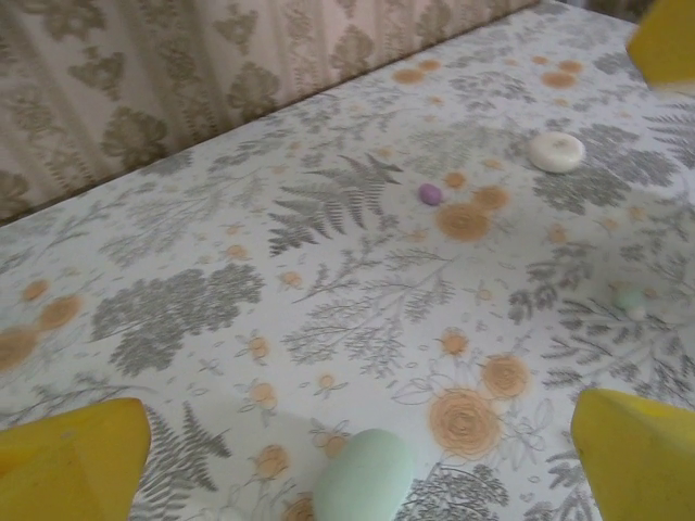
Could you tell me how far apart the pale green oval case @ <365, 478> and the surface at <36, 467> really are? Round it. approx. 18cm
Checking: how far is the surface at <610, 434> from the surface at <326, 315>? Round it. approx. 24cm
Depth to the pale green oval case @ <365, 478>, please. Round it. approx. 21cm
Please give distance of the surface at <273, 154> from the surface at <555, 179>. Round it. approx. 28cm
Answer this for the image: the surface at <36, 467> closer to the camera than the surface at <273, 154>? yes
